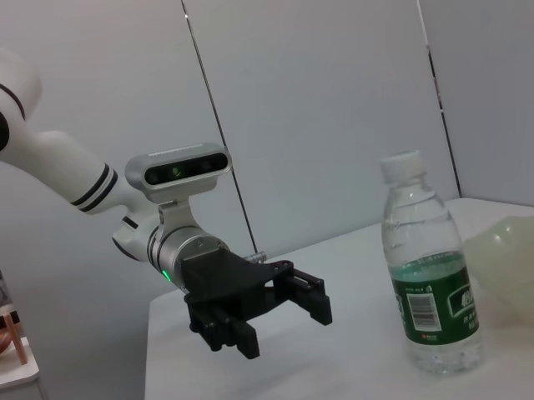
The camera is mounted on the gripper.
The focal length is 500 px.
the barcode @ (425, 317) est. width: 2cm
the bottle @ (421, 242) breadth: 6cm
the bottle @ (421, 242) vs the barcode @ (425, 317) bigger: The bottle
